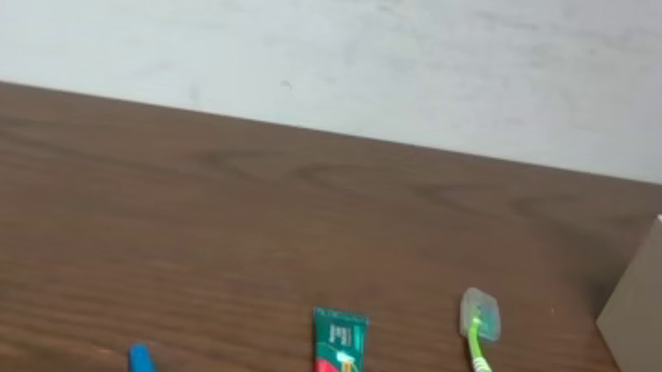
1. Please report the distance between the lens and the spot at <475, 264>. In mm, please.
462 mm, roughly.
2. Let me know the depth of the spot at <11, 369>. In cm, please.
Close to 28.6 cm.
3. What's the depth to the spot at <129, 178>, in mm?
Roughly 466 mm.
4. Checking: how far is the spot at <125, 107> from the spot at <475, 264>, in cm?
I'd say 36.1 cm.
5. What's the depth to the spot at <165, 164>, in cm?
Maybe 49.8 cm.
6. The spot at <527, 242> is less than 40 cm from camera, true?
no
